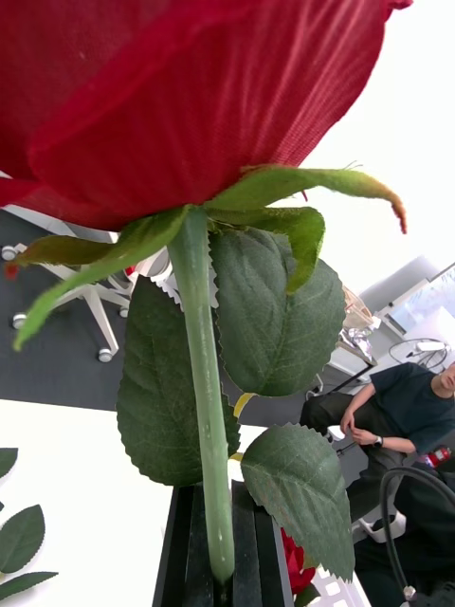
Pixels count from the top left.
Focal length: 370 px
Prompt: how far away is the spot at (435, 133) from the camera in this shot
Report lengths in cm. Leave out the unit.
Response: 250.5

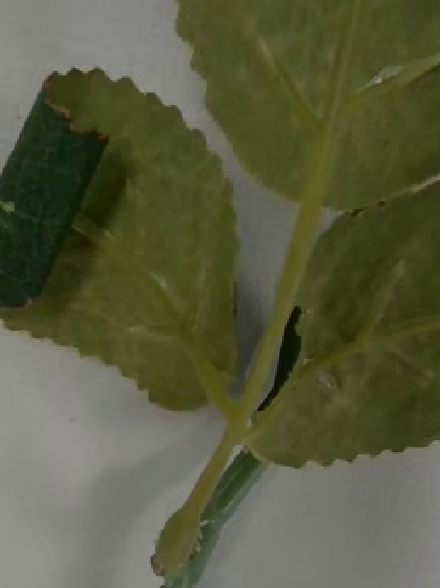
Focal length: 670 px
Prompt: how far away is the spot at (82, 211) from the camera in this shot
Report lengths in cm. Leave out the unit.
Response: 7.2

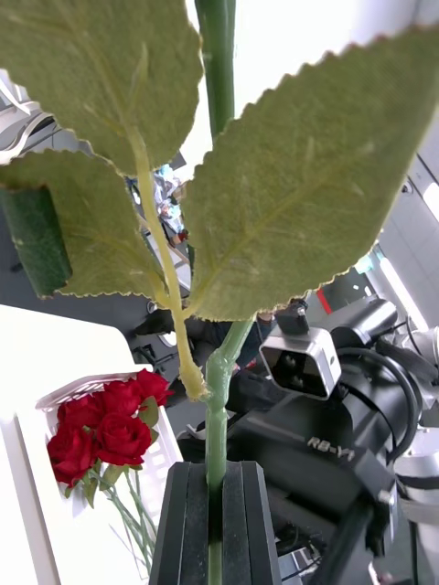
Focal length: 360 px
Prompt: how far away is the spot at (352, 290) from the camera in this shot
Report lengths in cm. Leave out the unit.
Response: 533.6

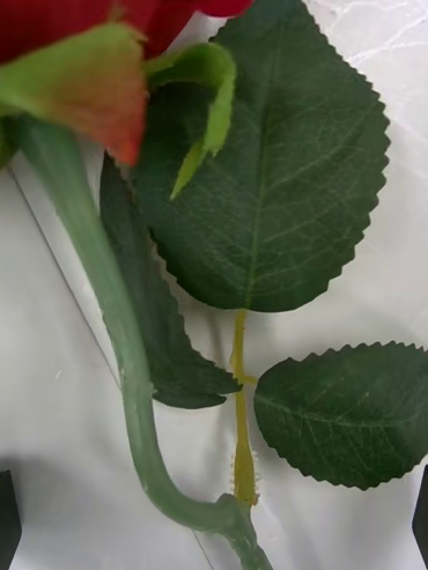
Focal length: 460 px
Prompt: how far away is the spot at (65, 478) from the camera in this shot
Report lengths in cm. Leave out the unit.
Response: 10.6

